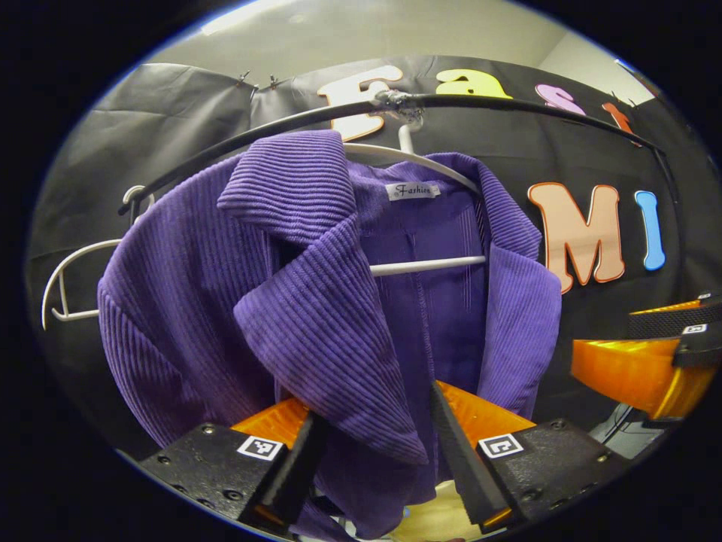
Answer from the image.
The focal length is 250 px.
Pixel (x=356, y=171) or pixel (x=187, y=245), farther from camera?
Pixel (x=356, y=171)
From where the camera stands, is pixel (x=356, y=308) or pixel (x=414, y=175) closer?
Pixel (x=356, y=308)
How far is pixel (x=356, y=308) to pixel (x=326, y=245)? Round it.
3cm
Need depth of pixel (x=326, y=245) from the camera. Round it.
8cm
